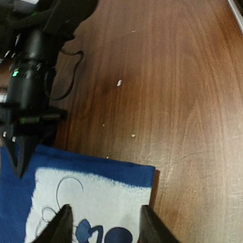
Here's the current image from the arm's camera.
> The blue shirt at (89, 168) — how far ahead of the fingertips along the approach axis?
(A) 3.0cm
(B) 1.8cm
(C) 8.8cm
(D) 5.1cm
(C)
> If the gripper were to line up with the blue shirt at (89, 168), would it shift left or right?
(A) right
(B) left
(B)
